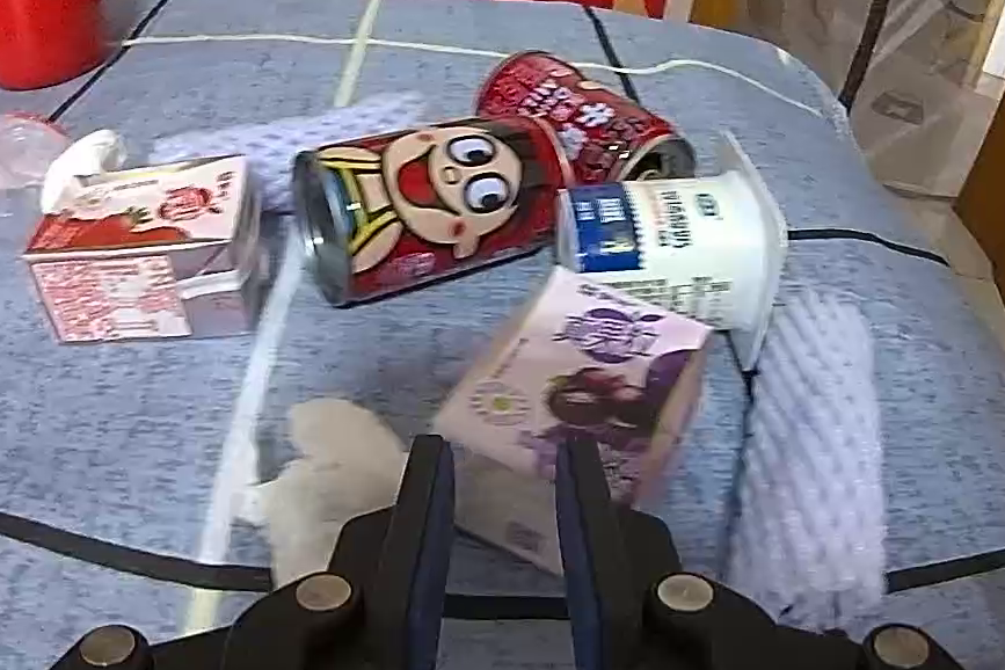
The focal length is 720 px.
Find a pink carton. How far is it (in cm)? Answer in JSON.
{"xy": [592, 361], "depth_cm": 17.8}
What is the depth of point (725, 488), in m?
0.192
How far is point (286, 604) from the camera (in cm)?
7.3
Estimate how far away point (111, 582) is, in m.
0.142
